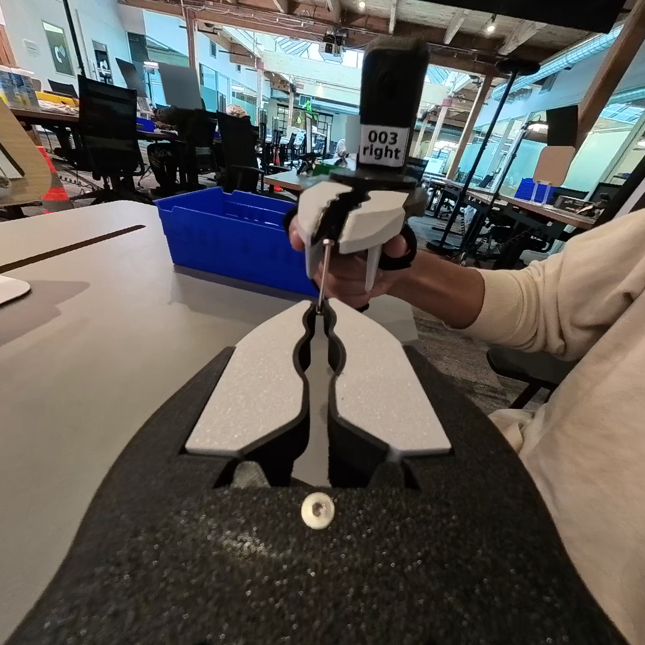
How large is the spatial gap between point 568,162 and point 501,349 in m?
2.175

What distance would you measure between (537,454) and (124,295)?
1.841 feet

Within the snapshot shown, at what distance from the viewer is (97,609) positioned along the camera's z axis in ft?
0.127

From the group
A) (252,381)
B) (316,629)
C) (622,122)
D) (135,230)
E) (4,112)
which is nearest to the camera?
(316,629)

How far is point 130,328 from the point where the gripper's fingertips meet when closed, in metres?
0.285

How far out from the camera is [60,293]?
0.350 metres

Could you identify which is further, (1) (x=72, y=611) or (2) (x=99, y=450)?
(2) (x=99, y=450)

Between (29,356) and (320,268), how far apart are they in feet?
0.961

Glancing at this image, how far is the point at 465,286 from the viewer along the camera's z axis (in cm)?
33.1

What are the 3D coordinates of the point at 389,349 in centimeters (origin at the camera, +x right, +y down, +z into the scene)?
(2.3, 0.9, 9.4)

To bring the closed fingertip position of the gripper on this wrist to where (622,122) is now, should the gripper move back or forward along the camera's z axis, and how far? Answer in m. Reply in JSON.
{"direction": "forward", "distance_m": 3.447}

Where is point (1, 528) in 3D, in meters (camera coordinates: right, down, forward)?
(-0.188, 0.121, 0.159)

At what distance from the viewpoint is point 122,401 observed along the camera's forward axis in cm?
23.9

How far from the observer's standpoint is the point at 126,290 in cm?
38.1

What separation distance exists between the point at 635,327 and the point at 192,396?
39.6 centimetres

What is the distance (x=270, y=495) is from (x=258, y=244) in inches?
15.95

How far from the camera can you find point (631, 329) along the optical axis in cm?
27.1

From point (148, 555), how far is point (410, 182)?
23.5 centimetres

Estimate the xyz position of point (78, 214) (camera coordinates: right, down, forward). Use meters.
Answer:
(-0.526, -0.233, 0.584)

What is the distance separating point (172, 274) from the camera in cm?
44.1

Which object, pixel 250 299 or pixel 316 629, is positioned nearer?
pixel 316 629

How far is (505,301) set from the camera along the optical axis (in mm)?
337

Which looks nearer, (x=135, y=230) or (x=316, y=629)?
(x=316, y=629)

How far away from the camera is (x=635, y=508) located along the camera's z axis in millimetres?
230

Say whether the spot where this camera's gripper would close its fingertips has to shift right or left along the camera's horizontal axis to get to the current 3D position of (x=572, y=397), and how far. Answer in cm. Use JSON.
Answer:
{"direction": "right", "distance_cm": 28.5}

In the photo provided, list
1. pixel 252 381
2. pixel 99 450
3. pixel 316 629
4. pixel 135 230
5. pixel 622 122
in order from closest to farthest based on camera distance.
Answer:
pixel 316 629
pixel 252 381
pixel 99 450
pixel 135 230
pixel 622 122

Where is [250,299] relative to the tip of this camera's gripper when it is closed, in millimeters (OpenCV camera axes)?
(-111, -26, 275)
